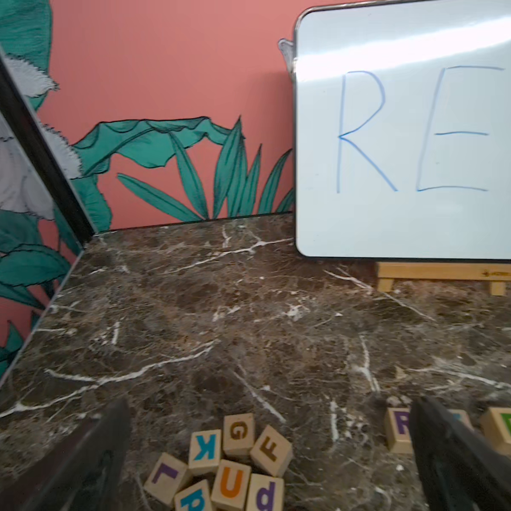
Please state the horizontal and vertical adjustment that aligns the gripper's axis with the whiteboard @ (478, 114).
The move is 26.4 cm right and 6.7 cm up.
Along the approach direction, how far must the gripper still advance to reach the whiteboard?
Roughly 32.2 cm.
